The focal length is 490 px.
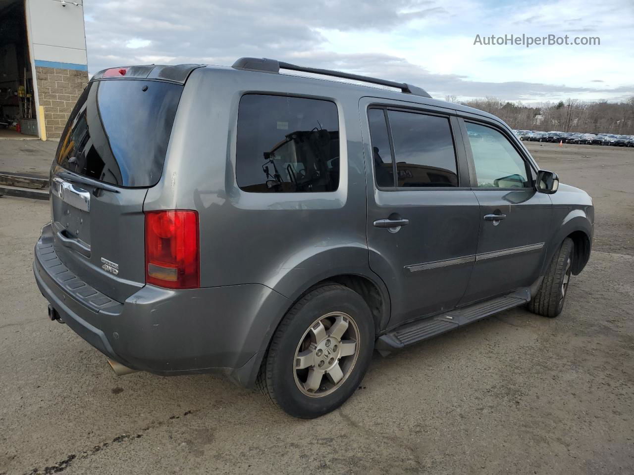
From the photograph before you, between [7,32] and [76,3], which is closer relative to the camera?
[76,3]

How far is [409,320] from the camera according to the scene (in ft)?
11.1

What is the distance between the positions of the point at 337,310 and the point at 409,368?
109 cm

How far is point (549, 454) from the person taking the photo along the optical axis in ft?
8.59

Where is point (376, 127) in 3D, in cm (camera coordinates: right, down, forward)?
(36, -67, 297)

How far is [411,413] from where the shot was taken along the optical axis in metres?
2.94

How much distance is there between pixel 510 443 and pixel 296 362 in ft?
4.17

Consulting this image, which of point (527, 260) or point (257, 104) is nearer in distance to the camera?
point (257, 104)

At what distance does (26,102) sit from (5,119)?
15.8 feet

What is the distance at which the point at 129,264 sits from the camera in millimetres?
2293

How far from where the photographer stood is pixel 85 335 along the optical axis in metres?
2.48

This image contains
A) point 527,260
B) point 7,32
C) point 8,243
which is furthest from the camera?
point 7,32

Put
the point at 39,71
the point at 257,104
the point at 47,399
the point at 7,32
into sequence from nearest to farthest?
the point at 257,104 → the point at 47,399 → the point at 39,71 → the point at 7,32

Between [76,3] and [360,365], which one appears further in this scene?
[76,3]

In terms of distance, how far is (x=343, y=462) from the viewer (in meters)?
2.48

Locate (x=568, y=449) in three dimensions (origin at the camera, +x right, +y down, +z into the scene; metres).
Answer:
(1.38, 1.17, 2.67)

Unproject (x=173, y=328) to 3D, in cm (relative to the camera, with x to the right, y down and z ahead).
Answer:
(-66, 42, 223)

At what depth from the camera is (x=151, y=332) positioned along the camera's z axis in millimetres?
2205

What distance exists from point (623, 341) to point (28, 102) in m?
26.9

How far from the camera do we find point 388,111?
3.07 metres

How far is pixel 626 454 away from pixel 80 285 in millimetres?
3114

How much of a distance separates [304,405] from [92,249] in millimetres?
1420

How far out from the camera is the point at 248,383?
2.52 meters
